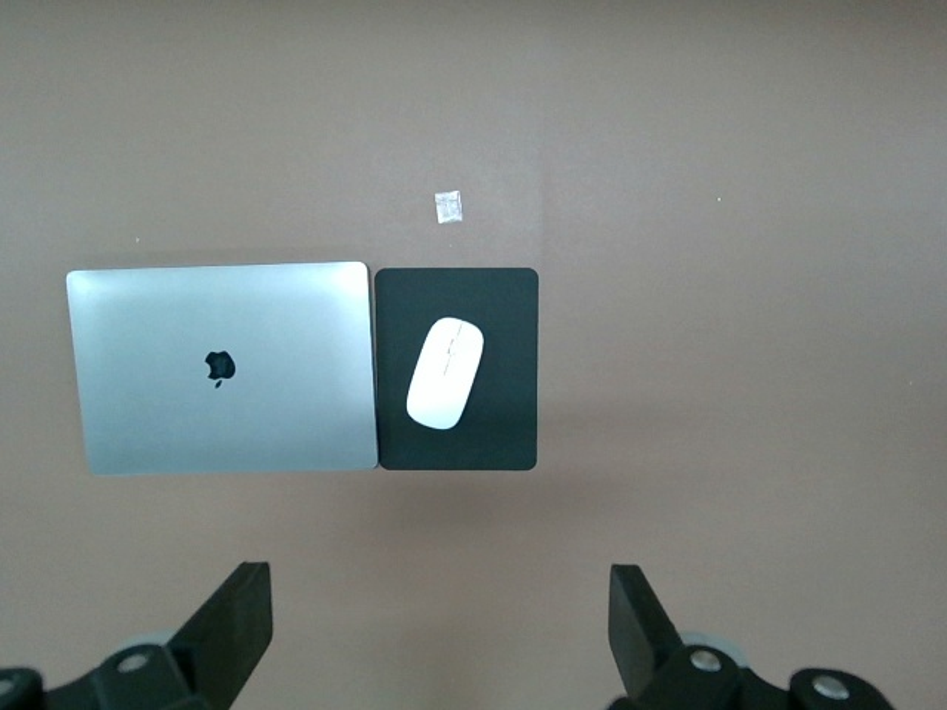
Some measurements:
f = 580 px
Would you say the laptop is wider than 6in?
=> Yes.
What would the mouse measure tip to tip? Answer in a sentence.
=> Tip to tip, the mouse measures about 4.4in.
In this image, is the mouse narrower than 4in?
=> Yes.
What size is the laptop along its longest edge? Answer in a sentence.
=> At full length, the laptop measures close to 11.9in.
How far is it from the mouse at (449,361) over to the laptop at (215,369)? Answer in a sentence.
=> Taking depth into account, the mouse at (449,361) and the laptop at (215,369) are 9.4in apart.
